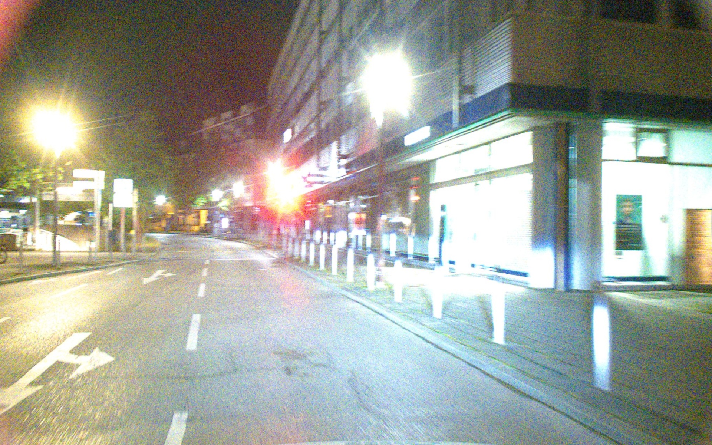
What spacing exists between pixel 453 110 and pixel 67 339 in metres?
9.90

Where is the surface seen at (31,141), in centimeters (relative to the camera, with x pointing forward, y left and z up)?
(2401, 1324, 297)

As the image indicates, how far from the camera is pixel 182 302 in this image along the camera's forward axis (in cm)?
1188

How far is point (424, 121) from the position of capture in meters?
16.7

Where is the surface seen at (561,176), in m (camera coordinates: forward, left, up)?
(12.67, -4.24, 0.86)

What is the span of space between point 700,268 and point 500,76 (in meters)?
6.24

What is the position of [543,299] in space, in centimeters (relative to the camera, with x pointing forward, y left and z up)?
(1134, -344, -145)

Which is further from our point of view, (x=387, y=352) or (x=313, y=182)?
(x=313, y=182)

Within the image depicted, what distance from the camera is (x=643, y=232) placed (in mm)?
13389

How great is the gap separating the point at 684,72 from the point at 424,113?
6524 millimetres

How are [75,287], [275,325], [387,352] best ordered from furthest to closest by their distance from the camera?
1. [75,287]
2. [275,325]
3. [387,352]

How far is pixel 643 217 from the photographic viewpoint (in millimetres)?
13432

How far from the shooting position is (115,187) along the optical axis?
3832cm

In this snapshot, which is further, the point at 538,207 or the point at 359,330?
the point at 538,207

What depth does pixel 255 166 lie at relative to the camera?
72.0m

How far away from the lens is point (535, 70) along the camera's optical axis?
38.8 ft

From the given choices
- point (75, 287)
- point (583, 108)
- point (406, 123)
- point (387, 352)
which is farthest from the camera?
point (406, 123)

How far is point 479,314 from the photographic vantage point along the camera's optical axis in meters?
9.53

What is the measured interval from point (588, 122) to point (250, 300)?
7.85 metres

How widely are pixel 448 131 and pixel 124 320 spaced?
27.4 ft

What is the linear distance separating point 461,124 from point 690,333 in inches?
277

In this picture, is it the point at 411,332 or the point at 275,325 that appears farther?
the point at 275,325

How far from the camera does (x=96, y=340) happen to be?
7942mm
